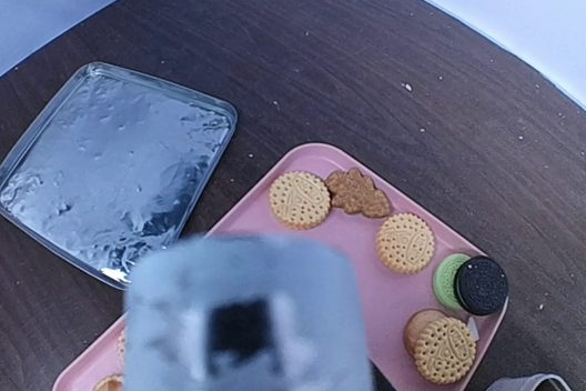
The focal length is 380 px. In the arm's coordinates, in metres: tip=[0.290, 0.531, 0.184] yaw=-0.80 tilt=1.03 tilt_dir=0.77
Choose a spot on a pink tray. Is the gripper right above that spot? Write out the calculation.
Pink tray: pixel (393, 297)
Where the gripper would land: (261, 371)
Error right in the picture ≈ 0.098 m
Error up in the picture ≈ 0.047 m
Picture right, in the arm's axes = (cos(yaw), sin(yaw)) = (cos(-0.80), sin(-0.80)) = (0.697, -0.717)
Picture up, in the arm's axes = (-sin(yaw), cos(yaw)) = (0.717, 0.697)
Move = error right · picture right + error up · picture up = 0.098 · (0.697, -0.717) + 0.047 · (0.717, 0.697) = (0.102, -0.038) m
Goal = tip + move = (0.290, 0.531) + (0.102, -0.038) = (0.392, 0.493) m
Length of the move = √(0.102² + (-0.038)²) = 0.109 m
Lined up (within 0.02 m)? 0.109 ≥ 0.02, so no
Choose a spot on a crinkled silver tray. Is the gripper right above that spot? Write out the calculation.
Crinkled silver tray: pixel (101, 180)
Where the gripper would land: (261, 371)
Error right in the picture ≈ -0.134 m
Error up in the picture ≈ 0.148 m
Picture right, in the arm's axes = (cos(yaw), sin(yaw)) = (cos(-0.80), sin(-0.80)) = (0.697, -0.717)
Picture up, in the arm's axes = (-sin(yaw), cos(yaw)) = (0.717, 0.697)
Move = error right · picture right + error up · picture up = -0.134 · (0.697, -0.717) + 0.148 · (0.717, 0.697) = (0.013, 0.199) m
Goal = tip + move = (0.290, 0.531) + (0.013, 0.199) = (0.303, 0.730) m
Length of the move = √(0.013² + 0.199²) = 0.199 m
Lined up (within 0.02 m)? 0.199 ≥ 0.02, so no
